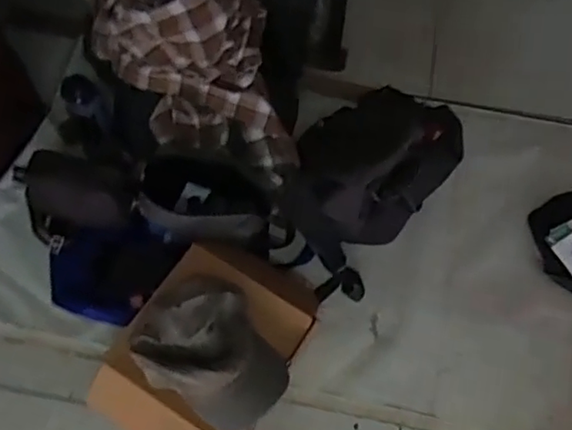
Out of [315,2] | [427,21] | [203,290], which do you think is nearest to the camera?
[203,290]

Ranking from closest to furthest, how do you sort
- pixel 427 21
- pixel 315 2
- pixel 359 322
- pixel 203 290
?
1. pixel 203 290
2. pixel 359 322
3. pixel 315 2
4. pixel 427 21

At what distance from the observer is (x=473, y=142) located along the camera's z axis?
1359 millimetres

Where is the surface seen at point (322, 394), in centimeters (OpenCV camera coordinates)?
(6.5, 31.5, 108.9)

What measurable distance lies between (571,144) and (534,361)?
0.520 meters

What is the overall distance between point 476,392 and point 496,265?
26.7 centimetres

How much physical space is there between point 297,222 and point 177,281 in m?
0.264

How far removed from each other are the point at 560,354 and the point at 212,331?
64.6 centimetres

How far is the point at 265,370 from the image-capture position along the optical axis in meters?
0.976

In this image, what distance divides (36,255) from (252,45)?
1.954 feet

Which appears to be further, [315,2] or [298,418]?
[315,2]

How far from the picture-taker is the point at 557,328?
116.5 cm

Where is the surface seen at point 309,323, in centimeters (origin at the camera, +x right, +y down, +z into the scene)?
(3.9, 18.2, 104.4)

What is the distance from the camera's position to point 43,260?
1.218 metres

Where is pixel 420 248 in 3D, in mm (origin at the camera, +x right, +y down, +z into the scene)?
(273, 68, 1253)

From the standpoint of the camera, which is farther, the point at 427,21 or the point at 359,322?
the point at 427,21

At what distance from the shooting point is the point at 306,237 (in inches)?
46.84

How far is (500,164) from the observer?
135.0cm

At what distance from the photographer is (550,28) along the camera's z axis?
1597 mm

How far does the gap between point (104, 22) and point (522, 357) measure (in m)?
1.037

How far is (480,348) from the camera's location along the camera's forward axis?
3.751 ft

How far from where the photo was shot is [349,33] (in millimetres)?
1674
